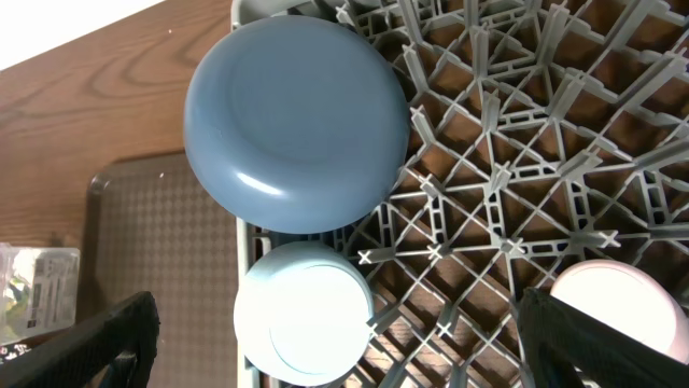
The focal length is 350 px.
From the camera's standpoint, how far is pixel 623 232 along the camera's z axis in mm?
276

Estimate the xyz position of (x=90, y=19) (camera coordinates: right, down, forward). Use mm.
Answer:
(-398, -274, 550)

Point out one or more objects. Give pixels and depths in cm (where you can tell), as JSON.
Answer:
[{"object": "plate", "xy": [296, 120], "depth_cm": 26.5}, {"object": "rack", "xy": [506, 162]}]

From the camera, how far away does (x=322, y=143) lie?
0.864 ft

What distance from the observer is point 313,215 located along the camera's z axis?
267 mm

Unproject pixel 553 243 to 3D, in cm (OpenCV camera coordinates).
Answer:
(17.7, 4.2, 28.9)

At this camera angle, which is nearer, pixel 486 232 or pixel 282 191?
pixel 282 191

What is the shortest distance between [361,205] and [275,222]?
0.069 metres

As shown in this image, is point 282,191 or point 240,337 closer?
point 282,191

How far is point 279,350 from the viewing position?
0.255 meters

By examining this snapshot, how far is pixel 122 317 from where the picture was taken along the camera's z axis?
0.072m

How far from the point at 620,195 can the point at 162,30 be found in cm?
59.6

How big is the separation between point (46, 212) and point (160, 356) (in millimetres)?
331

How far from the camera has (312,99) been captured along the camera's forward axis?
0.272 m

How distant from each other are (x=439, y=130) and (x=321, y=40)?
0.139 m

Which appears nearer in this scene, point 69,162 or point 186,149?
point 186,149

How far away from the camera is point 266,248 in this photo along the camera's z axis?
329 millimetres

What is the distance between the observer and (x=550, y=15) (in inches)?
9.74
